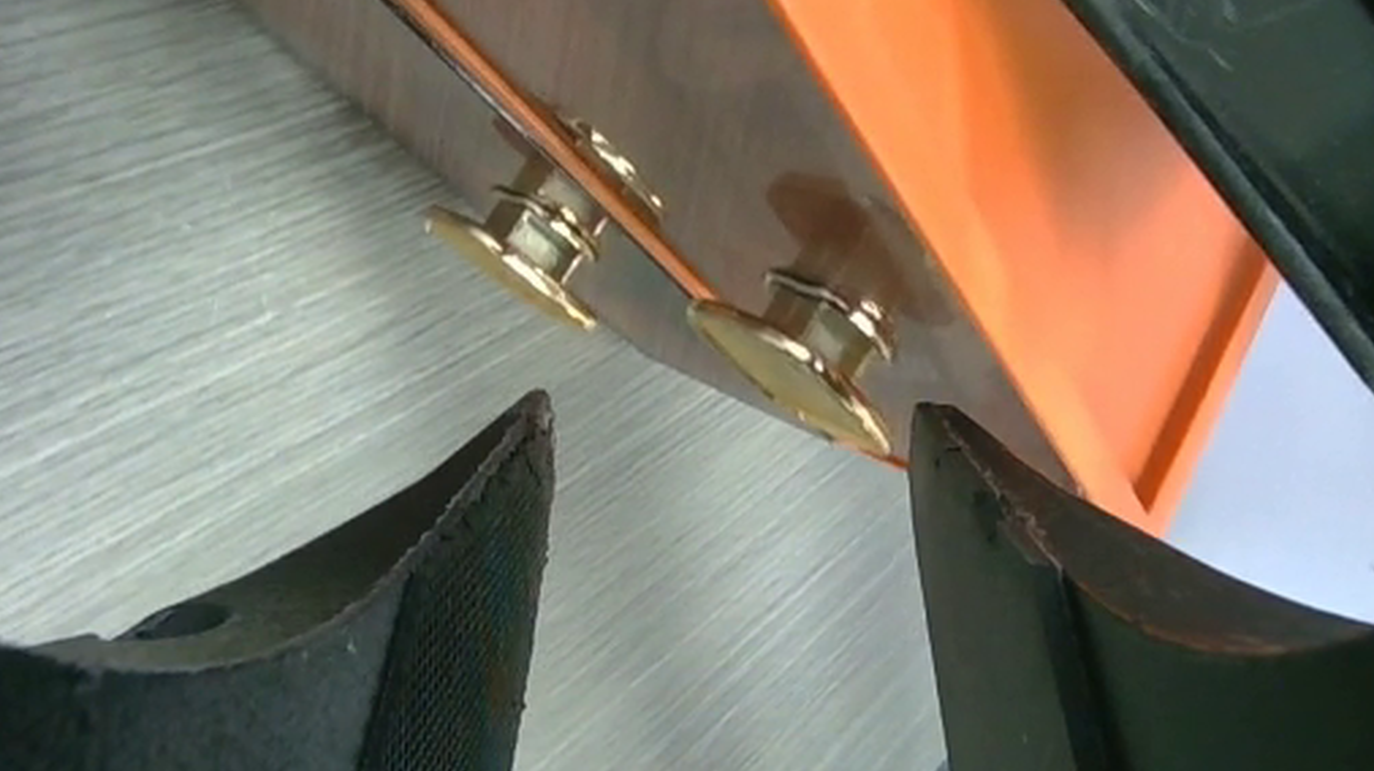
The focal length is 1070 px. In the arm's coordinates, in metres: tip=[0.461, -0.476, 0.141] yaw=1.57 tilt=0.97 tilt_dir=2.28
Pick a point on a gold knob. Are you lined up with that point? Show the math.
Gold knob: at (805, 365)
Where the gripper would land if lowered vertically: (329, 257)
Error right in the image ~ 0.011 m
Error up in the image ~ 0.005 m (measured parallel to the ground, though from here the point appears below the landing spot)
Image right, in the arm's axes = (cos(yaw), sin(yaw)) = (cos(1.57), sin(1.57)) = (0.001, 1.000)
Image up, in the arm's axes = (-sin(yaw), cos(yaw)) = (-1.000, 0.001)
Move = error right * image right + error up * image up = 0.011 * (0.001, 1.000) + 0.005 * (-1.000, 0.001) = (-0.005, 0.011) m
Goal = tip + move = (0.461, -0.476) + (-0.005, 0.011) = (0.456, -0.465) m
Length of the move = sqrt((-0.005)**2 + 0.011**2) = 0.012 m
Lined up (within 0.02 m)? 0.012 < 0.02, so yes
